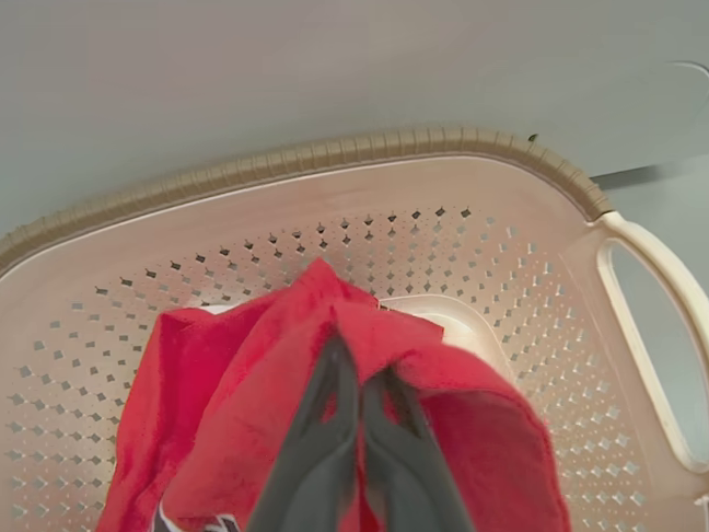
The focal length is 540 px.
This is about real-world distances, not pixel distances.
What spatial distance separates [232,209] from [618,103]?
0.19m

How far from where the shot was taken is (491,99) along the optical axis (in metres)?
0.23

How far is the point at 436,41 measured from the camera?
18.4 centimetres

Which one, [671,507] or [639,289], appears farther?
[639,289]

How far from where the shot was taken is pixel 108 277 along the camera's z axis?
23.3 cm

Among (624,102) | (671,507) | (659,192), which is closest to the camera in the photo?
(671,507)

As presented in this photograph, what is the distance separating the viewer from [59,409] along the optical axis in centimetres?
24.6

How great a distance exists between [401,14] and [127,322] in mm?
183

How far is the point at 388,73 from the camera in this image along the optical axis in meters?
0.20

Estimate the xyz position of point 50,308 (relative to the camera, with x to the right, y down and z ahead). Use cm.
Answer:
(-12.9, 1.8, 22.9)

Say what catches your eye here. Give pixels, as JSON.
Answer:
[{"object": "basket", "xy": [237, 171]}]

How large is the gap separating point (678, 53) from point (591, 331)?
0.402ft

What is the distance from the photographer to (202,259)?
24.0 centimetres

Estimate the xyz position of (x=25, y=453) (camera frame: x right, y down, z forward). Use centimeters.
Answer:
(-14.3, 8.1, 22.7)

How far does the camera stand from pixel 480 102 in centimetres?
23.2

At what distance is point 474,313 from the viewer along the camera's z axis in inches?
11.64

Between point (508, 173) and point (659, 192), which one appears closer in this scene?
point (508, 173)

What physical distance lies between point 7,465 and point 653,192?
40.2 cm
